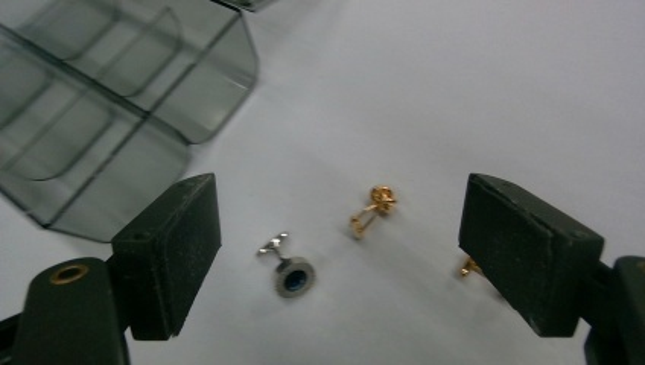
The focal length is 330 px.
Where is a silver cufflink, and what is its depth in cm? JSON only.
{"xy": [294, 271], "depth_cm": 14.5}
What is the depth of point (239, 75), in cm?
19.6
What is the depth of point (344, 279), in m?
0.148
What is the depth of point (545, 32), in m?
0.188
